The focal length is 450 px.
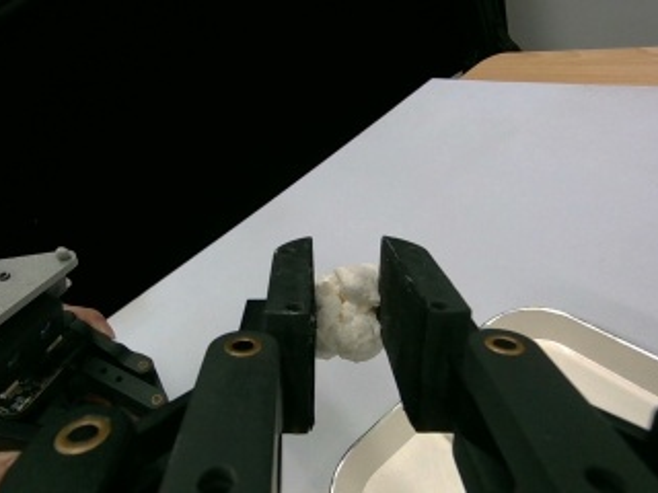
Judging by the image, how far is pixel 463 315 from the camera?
0.232 ft

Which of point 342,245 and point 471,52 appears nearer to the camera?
point 342,245

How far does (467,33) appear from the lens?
3.808 feet

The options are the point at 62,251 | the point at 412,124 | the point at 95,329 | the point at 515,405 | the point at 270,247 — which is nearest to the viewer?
the point at 515,405

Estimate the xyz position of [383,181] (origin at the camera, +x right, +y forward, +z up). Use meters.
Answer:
(0.052, 0.438, 0.063)

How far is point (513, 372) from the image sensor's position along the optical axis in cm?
6.2

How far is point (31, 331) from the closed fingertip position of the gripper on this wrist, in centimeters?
15.5

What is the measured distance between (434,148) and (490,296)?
0.677 feet

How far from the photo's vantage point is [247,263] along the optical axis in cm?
43.7

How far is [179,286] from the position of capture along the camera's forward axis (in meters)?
0.464

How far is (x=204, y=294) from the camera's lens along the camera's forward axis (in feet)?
1.410

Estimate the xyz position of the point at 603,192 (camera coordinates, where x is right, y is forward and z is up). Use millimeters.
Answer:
(179, 299, 36)

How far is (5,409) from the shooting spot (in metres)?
0.194

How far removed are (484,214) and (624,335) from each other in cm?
13.5

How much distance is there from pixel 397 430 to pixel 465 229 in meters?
0.163

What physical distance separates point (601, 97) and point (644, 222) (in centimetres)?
16.2

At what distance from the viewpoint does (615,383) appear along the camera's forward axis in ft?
0.676

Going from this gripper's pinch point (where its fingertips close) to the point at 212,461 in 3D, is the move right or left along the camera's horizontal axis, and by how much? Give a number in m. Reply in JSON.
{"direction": "left", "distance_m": 0.016}

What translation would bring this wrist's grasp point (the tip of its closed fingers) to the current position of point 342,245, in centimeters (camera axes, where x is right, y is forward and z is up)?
(0.7, 27.7, 0.7)

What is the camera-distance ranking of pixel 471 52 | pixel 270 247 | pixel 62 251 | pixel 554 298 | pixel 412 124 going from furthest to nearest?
pixel 471 52 → pixel 412 124 → pixel 270 247 → pixel 554 298 → pixel 62 251

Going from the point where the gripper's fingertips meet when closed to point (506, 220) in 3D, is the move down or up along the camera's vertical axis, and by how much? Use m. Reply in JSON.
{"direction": "up", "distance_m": 0.025}

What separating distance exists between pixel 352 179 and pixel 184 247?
726 millimetres

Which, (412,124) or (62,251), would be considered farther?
(412,124)

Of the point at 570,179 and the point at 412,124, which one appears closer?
the point at 570,179

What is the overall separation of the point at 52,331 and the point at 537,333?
0.242 m

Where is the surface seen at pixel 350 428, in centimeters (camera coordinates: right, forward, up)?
(1.2, 25.2, -10.2)

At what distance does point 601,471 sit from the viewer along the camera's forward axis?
0.152ft
